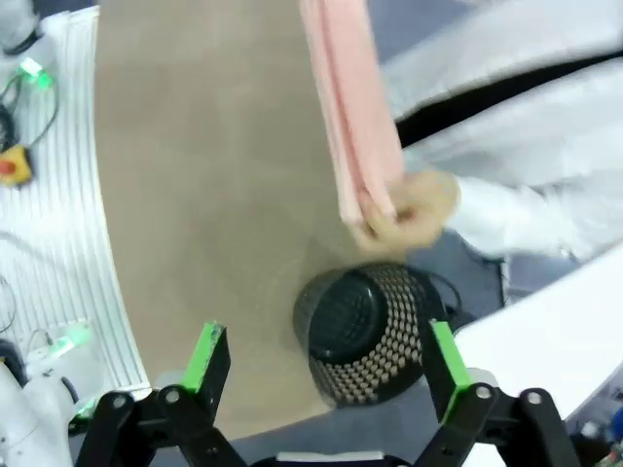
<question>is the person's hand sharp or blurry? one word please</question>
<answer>blurry</answer>
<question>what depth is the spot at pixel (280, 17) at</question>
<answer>68.9 cm.</answer>
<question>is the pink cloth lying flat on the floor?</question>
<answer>no, a person is holding it up by hand.</answer>
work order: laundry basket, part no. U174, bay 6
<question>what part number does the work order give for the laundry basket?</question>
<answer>part no. U174</answer>
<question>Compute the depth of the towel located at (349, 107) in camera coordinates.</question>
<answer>32.4 cm.</answer>
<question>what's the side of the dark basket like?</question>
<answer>it's covered in rows of small holes.</answer>
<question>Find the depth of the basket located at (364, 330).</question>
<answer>72.4 cm.</answer>
